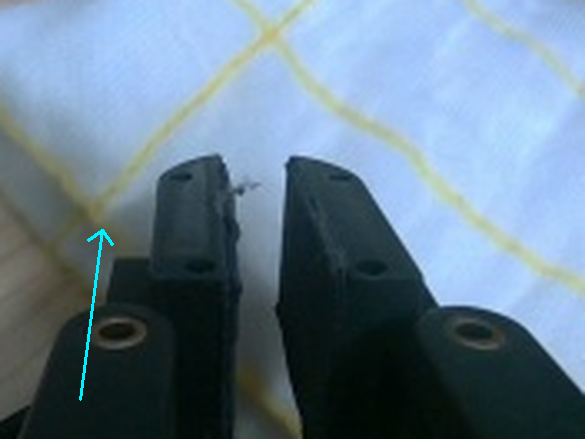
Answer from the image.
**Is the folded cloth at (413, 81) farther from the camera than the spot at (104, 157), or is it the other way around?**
The folded cloth at (413, 81).

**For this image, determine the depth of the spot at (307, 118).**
Approximately 0.122m.

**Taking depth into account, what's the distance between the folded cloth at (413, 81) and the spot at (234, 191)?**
Approximately 0.046m.

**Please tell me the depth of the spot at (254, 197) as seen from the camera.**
Approximately 0.107m.

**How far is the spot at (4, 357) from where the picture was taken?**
Approximately 0.112m.

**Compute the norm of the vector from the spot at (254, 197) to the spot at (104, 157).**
Approximately 0.023m.

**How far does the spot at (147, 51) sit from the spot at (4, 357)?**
Approximately 0.055m.

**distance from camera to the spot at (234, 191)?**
Approximately 0.105m.

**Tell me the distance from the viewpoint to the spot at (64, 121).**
Approximately 0.106m.

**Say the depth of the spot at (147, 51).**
Approximately 0.113m.

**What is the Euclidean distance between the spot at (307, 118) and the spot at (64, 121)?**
Approximately 0.040m.

